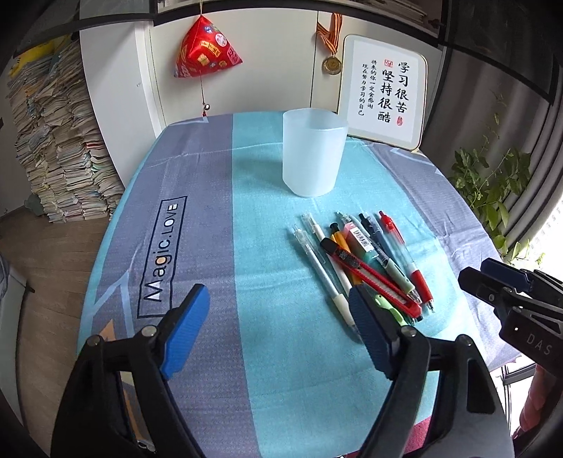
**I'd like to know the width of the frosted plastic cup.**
Approximately 72mm.

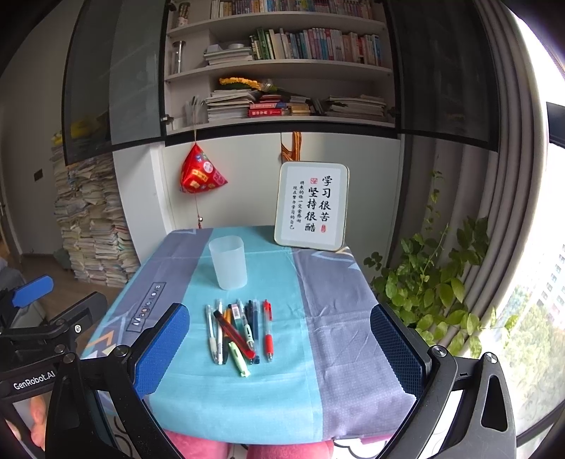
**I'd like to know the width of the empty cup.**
Approximately 67mm.

